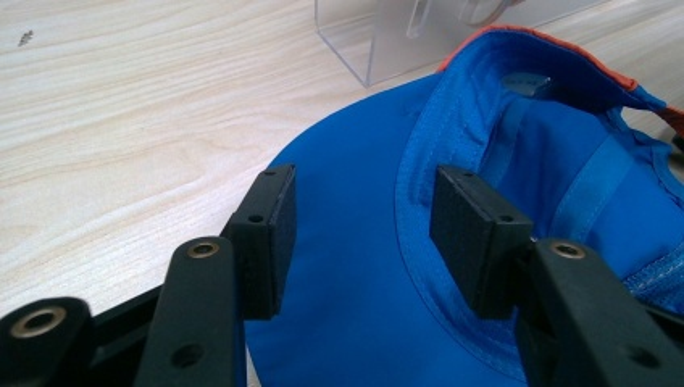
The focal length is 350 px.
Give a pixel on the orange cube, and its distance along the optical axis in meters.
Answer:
There isn't an orange cube in this view.
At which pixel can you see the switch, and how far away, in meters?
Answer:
I can't see the switch here.
